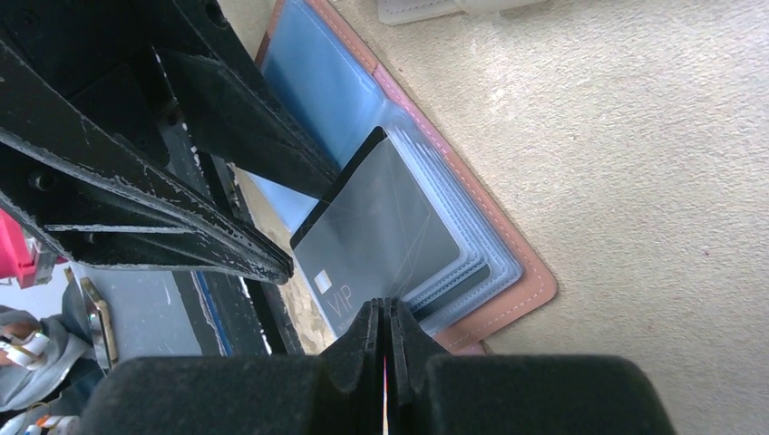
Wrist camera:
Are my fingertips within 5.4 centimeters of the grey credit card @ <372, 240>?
yes
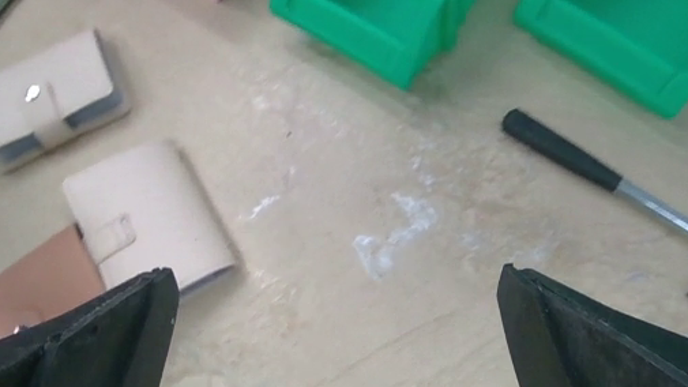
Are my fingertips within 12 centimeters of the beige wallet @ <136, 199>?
no
